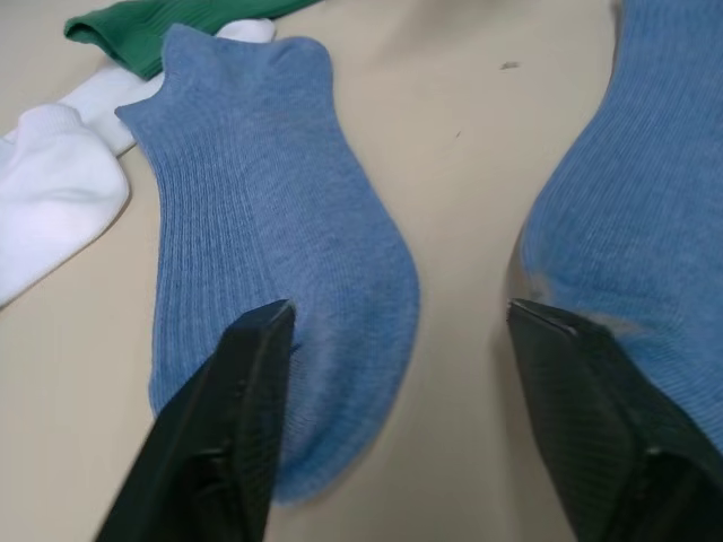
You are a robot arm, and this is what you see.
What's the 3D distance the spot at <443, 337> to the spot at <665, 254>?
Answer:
Measured in 3D, the distance from the spot at <443, 337> to the spot at <665, 254> is 5.7 cm.
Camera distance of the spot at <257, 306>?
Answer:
The spot at <257, 306> lies at roughly 12.7 cm from the camera.
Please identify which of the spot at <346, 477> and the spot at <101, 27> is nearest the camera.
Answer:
The nearer to the camera, of the spot at <346, 477> and the spot at <101, 27>, is the spot at <346, 477>.
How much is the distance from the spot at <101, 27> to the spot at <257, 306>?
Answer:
The spot at <101, 27> and the spot at <257, 306> sit about 20.8 cm from each other.
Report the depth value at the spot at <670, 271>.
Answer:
The distance from the camera to the spot at <670, 271> is 10.5 cm.
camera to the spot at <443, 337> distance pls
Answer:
The spot at <443, 337> sits 11.5 cm from the camera.
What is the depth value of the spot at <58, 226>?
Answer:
The camera sees the spot at <58, 226> at a depth of 17.7 cm.
